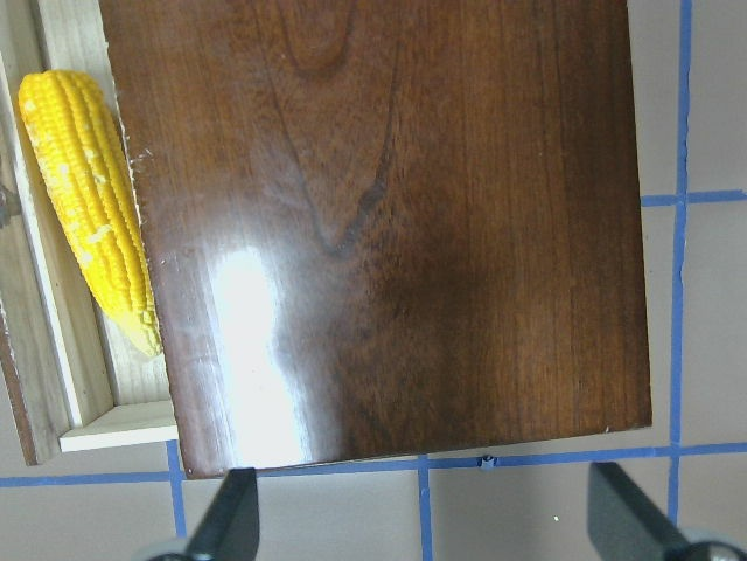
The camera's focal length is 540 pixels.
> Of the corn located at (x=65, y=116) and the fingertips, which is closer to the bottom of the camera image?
the fingertips
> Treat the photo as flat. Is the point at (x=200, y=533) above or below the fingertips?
below
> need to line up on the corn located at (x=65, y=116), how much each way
left: 19.3 centimeters / up: 13.5 centimeters
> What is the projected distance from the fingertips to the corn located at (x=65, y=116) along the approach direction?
~16.7 centimeters
